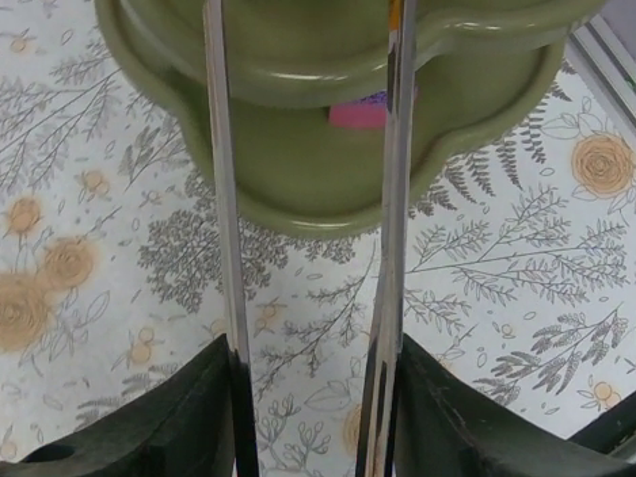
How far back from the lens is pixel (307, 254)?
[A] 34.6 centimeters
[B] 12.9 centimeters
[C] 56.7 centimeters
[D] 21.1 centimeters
[A] 34.6 centimeters

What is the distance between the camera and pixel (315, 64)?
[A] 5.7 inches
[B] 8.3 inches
[B] 8.3 inches

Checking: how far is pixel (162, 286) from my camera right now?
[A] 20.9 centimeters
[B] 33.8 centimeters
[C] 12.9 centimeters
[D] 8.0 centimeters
[B] 33.8 centimeters

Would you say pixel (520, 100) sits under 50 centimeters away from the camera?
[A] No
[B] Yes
[B] Yes

